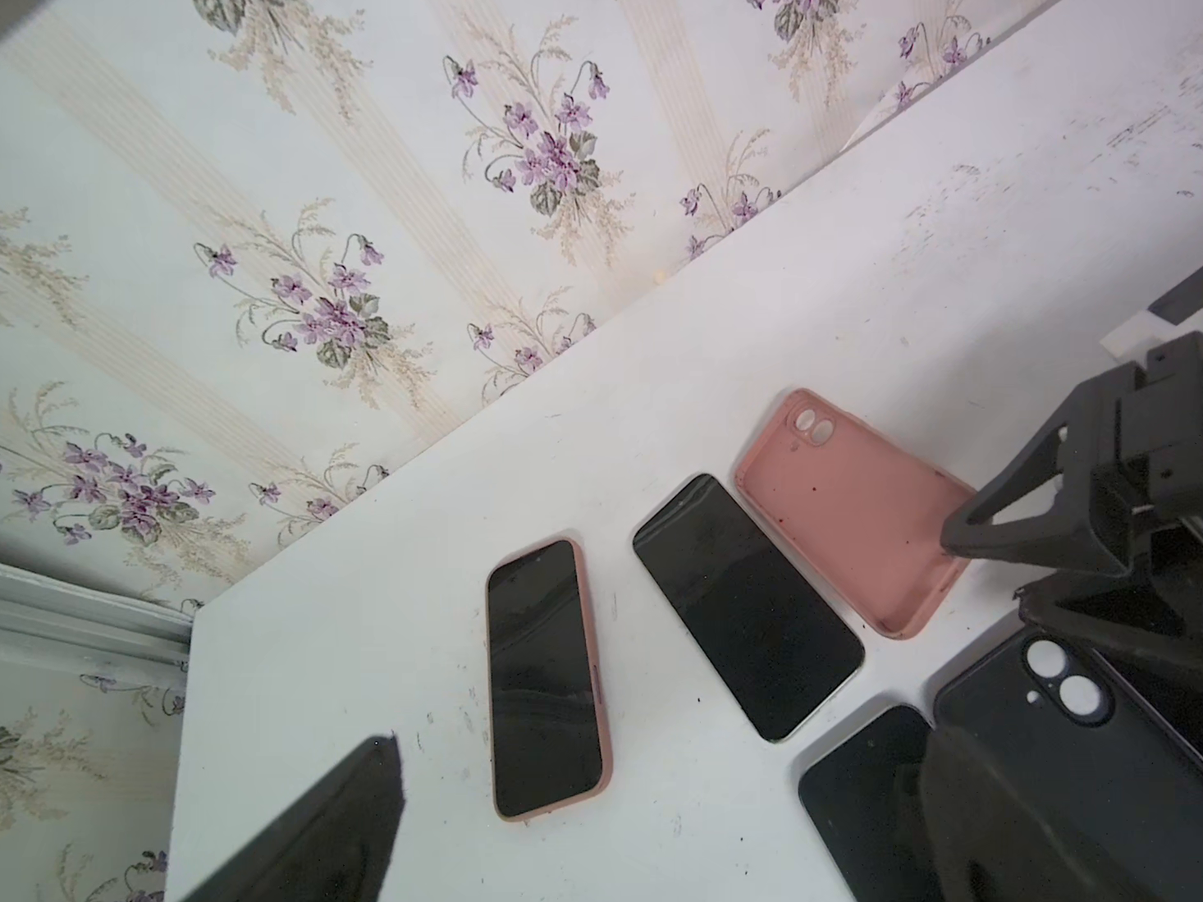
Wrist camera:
wondering how long the pink phone case is
close to 5.6 in

What gripper opening do I need for the pink phone case?
Looks like 3.4 in.

Which has the larger distance to the camera, the white worktop or the black phone at column 743, row 602?
The white worktop is farther.

Depth reading at the cased phone at column 546, row 675?
The depth is 13.6 in.

So how far away from us is the pink phone case in this picture?
About 12.9 in.

